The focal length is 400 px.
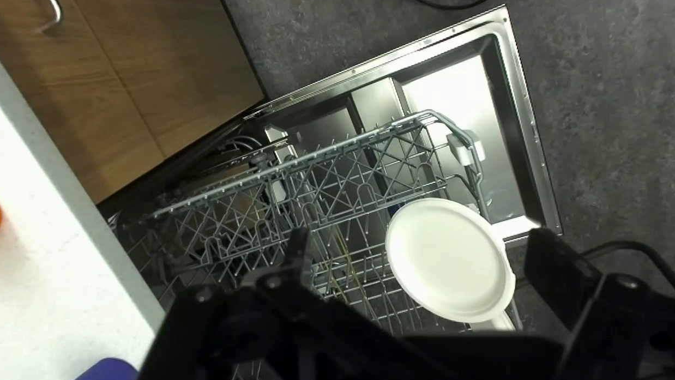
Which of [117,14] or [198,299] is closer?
[198,299]

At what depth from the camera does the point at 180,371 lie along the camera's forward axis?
0.082 metres

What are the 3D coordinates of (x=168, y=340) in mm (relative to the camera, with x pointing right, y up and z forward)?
(-38, -34, 91)

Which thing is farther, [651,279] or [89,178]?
[651,279]

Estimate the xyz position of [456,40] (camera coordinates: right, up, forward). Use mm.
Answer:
(262, 329, 881)

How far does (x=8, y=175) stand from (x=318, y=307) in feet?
1.307

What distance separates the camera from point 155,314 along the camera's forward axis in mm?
424

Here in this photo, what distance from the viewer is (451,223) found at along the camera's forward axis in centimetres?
51.2

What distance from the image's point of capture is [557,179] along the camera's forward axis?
1.197m

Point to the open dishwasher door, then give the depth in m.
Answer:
(462,87), 0.931 m

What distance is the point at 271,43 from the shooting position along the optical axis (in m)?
1.154

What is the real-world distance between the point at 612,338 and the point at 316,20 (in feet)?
3.809

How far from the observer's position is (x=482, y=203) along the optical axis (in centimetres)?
48.5

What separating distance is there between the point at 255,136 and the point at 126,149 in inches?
21.31

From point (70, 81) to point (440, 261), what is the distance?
49.6 cm

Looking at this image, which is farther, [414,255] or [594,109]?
[594,109]

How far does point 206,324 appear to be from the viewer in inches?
3.79

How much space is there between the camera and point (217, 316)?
0.329 feet
